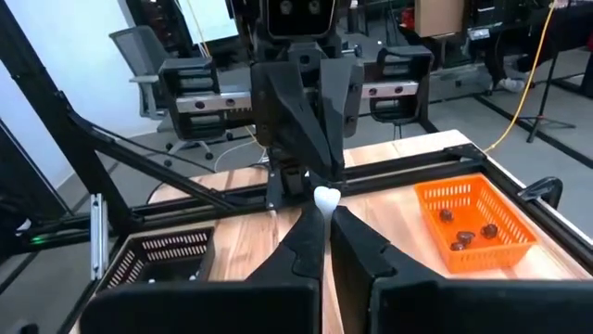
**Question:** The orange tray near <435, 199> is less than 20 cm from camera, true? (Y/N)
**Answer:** N.

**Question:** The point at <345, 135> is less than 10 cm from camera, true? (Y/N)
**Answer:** N.

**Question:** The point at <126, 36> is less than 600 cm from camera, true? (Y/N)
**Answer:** Y.

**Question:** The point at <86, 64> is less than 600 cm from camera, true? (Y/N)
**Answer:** Y.

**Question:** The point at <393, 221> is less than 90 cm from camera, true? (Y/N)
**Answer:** Y.

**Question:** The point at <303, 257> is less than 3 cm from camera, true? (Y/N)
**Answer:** N.

